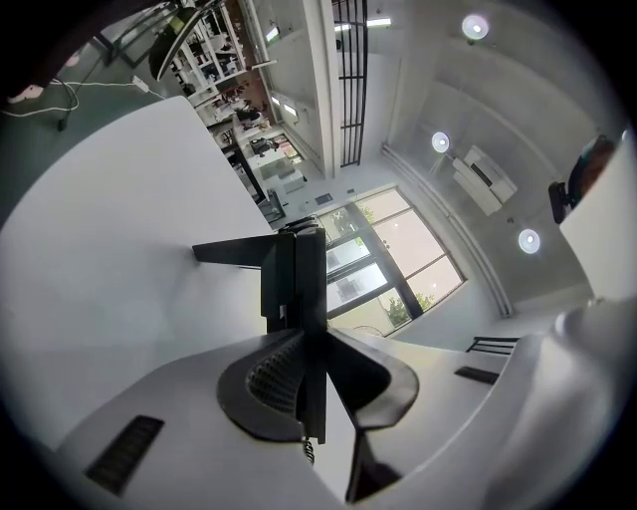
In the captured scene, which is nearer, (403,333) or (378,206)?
(403,333)

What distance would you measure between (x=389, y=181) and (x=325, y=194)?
214.0cm

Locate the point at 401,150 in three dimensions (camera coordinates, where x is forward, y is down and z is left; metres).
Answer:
(4.335, -3.740, -3.109)

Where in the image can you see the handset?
[298,274]

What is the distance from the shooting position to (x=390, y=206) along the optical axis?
13.890ft

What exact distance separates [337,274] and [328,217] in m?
1.66

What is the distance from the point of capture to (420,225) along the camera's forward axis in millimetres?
3903

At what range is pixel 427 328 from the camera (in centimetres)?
266.8

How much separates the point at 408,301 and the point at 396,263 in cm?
98.1

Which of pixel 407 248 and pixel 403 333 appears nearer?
pixel 403 333

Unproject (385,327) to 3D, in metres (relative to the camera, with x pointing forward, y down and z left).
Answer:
(3.065, 1.669, -1.615)

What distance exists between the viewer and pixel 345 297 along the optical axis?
344.2 centimetres

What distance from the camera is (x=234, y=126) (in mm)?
821

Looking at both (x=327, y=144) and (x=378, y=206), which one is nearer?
(x=327, y=144)

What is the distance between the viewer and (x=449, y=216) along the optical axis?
10.533 ft

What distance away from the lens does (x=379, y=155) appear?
4613 millimetres

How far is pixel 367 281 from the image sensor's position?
352.3 centimetres

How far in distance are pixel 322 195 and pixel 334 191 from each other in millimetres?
379
